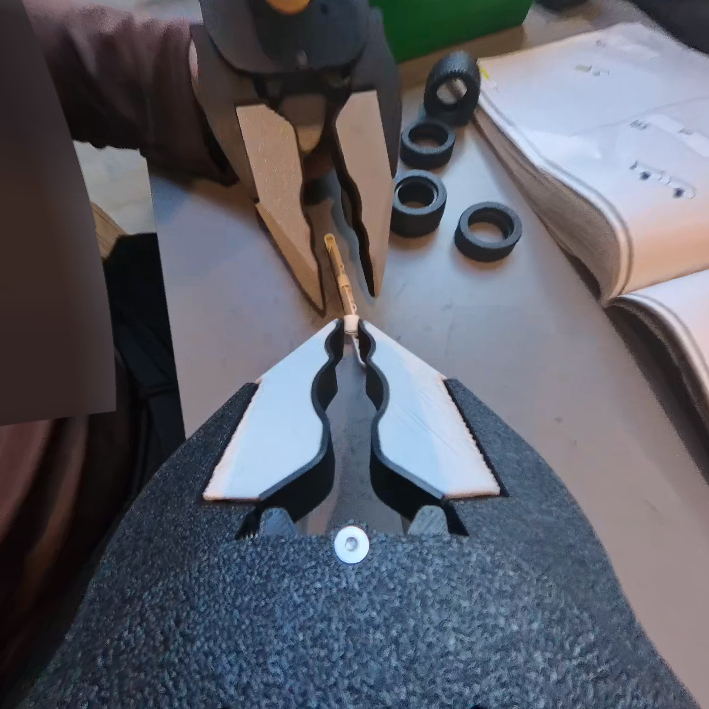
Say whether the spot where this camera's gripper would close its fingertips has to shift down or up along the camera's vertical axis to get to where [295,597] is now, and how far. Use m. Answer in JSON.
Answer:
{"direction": "down", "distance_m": 0.051}

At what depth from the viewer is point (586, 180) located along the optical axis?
18.8 cm

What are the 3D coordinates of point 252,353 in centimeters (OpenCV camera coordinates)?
(-6.8, -0.1, 19.8)

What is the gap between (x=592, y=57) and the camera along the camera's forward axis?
26.1 cm

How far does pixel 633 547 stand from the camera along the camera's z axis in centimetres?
14.8

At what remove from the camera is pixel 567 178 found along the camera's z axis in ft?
0.635

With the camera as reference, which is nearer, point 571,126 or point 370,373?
point 370,373

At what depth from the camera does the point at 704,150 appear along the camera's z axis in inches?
7.35

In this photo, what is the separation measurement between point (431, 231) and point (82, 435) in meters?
0.302

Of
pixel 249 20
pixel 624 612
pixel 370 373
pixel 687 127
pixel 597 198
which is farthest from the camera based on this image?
pixel 687 127

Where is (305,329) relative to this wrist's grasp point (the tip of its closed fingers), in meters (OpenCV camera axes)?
(-0.032, -0.003, 0.049)

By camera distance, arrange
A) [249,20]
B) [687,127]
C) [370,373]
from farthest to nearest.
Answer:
[687,127], [249,20], [370,373]

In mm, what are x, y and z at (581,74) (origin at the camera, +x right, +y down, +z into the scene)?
(190, -234, 249)

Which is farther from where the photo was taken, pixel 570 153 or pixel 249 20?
pixel 570 153

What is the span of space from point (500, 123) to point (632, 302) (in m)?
0.169

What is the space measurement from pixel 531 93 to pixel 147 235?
427mm

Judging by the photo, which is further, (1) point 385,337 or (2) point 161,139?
(2) point 161,139

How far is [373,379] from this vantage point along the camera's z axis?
0.105 meters

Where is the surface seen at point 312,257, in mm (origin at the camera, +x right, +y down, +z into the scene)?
(-23, -53, 162)

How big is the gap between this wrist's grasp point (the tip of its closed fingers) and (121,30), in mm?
256

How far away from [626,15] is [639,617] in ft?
1.664

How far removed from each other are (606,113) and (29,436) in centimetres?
45.9

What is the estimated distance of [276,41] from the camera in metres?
0.134

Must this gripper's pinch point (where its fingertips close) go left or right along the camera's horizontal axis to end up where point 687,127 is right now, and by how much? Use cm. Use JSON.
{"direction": "right", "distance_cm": 22.4}

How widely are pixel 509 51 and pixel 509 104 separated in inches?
4.19

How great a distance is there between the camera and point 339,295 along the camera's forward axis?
0.675ft

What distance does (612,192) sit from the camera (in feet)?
0.589
